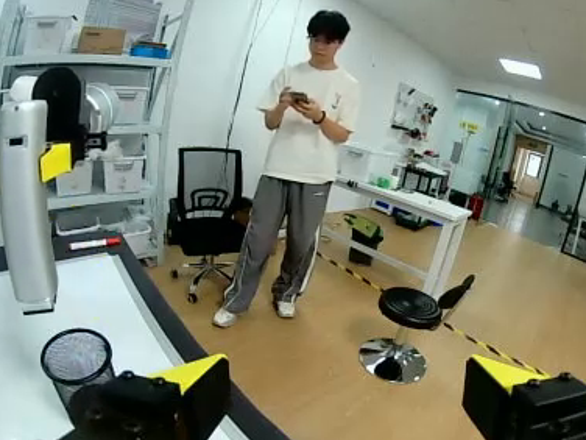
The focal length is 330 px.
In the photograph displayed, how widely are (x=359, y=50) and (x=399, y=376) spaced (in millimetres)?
3342

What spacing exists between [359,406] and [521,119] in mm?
5915

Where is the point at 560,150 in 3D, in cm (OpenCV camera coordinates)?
(468.2, -136.4, 433.9)

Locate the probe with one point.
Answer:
(27, 202)

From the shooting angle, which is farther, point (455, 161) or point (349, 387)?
point (455, 161)

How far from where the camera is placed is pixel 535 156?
185.46 inches

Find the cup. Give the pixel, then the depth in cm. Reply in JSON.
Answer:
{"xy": [75, 356], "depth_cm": 29.9}

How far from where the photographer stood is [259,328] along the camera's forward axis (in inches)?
69.11

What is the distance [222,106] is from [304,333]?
1.84 m

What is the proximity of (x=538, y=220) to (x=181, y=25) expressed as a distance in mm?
5988

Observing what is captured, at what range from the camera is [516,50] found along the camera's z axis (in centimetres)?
309.8

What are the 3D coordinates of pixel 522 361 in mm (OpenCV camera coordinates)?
(1453, 901, 1582)

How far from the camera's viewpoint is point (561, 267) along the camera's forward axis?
11.339ft

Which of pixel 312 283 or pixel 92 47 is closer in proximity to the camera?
pixel 92 47

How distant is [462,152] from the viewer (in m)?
5.32

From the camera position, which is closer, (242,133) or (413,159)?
(242,133)

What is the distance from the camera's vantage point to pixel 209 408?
0.08 meters

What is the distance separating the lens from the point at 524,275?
118.95 inches

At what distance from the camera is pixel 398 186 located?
7.445 feet
